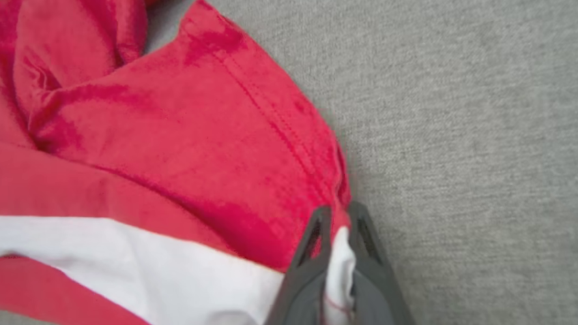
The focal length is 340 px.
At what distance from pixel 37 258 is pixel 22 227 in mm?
14

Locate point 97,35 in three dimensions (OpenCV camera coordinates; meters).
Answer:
(-0.097, -0.065, 0.189)

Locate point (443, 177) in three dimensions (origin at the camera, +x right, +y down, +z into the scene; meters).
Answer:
(0.045, 0.004, 0.092)

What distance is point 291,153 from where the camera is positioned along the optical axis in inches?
4.85

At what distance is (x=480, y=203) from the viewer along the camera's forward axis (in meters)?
0.084

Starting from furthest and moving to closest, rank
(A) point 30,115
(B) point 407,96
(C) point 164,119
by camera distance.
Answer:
(A) point 30,115 > (C) point 164,119 > (B) point 407,96

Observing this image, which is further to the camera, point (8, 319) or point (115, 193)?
point (8, 319)

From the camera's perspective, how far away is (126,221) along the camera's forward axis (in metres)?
0.127

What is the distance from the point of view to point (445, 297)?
0.082 meters

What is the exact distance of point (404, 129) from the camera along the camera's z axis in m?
0.104

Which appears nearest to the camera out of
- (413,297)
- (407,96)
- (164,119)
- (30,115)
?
(413,297)

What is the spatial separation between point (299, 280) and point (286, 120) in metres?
0.069

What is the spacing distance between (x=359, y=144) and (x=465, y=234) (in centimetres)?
4.4

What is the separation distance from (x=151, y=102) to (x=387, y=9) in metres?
0.110

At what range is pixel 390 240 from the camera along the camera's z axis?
0.094m

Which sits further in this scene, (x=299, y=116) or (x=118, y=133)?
(x=118, y=133)

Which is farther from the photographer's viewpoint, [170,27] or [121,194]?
[170,27]

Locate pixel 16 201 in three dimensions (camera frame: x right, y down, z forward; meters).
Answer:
(-0.111, 0.016, 0.149)

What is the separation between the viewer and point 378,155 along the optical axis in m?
0.105

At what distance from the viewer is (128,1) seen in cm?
18.2

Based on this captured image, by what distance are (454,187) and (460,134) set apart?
0.017 metres

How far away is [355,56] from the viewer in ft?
0.411

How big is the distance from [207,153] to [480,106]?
101 mm
